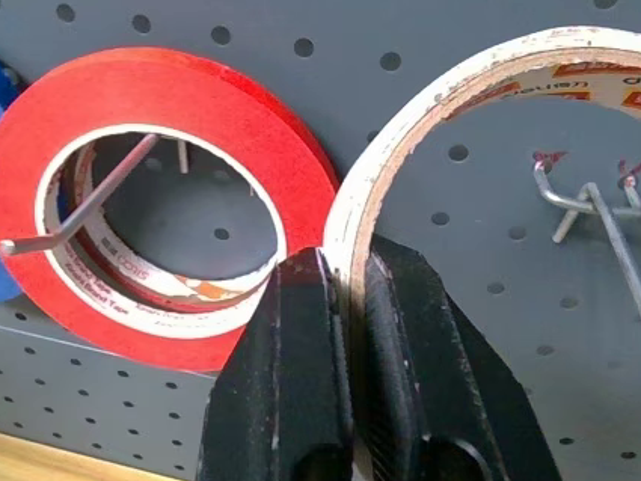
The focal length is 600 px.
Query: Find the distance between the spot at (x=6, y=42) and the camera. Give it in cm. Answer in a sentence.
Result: The spot at (x=6, y=42) lies at roughly 19.0cm from the camera.
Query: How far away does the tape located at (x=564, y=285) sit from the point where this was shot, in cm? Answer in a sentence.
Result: The tape located at (x=564, y=285) sits 21.4cm from the camera.
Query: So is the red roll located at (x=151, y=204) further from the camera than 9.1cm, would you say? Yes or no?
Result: yes
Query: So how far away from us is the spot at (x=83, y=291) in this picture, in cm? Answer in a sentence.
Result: The camera is separated from the spot at (x=83, y=291) by 21.5cm.
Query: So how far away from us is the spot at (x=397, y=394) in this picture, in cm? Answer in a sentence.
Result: Looking through the camera, the spot at (x=397, y=394) is about 6.7cm away.
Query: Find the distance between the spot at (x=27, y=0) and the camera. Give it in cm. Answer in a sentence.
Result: The scene depth at the spot at (x=27, y=0) is 18.3cm.
